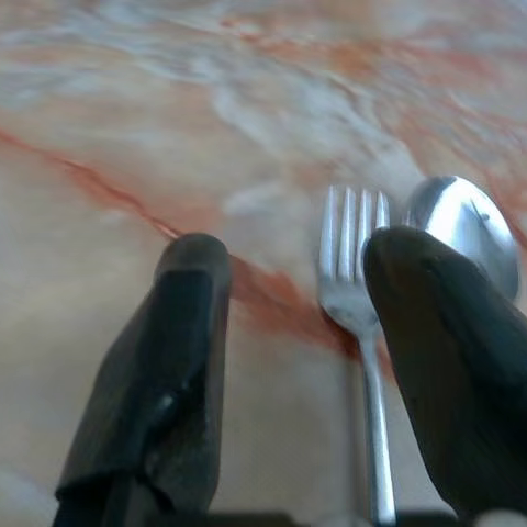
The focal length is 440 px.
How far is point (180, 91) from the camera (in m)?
0.228
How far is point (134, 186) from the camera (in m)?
0.178
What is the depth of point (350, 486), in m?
0.111
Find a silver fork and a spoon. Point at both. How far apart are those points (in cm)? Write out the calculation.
Silver fork: pixel (344, 296), depth ~ 14.9 cm
Spoon: pixel (446, 208), depth ~ 15.8 cm
Offset in the image plane ~ 5.0 cm
Depth offset = 15.8 - 14.9 = 0.9 cm
Distance = sqrt(offset in the image plane**2 + depth offset**2) = sqrt(5.0**2 + 0.9**2) = 5.1 cm
